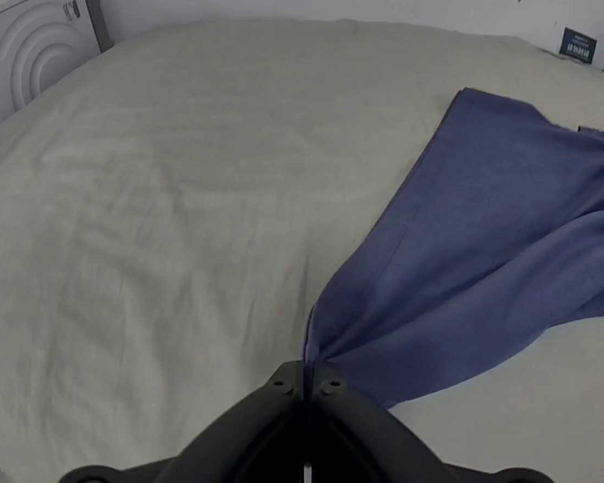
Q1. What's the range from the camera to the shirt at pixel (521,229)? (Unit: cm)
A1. The shirt at pixel (521,229) sits about 23.2 centimeters away.

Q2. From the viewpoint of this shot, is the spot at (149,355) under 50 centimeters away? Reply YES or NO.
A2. YES

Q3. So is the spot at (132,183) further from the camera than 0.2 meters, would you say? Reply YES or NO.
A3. YES

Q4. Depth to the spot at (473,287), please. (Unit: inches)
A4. The spot at (473,287) sits about 7.8 inches away.

